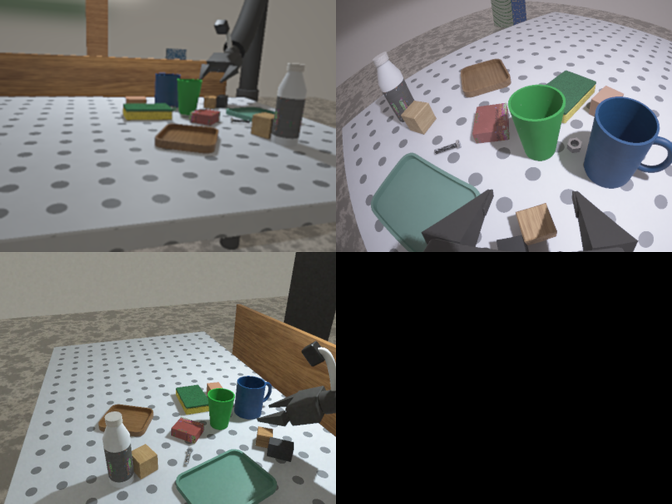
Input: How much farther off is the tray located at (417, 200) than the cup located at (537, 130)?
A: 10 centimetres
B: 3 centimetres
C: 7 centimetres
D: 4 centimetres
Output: D
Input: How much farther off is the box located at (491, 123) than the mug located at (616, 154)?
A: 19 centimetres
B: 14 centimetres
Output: B
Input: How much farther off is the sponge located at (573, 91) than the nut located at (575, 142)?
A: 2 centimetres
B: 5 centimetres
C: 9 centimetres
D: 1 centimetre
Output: B
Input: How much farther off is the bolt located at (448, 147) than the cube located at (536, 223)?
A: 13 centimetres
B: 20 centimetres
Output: A
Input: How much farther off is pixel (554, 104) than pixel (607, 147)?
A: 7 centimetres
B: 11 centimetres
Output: A
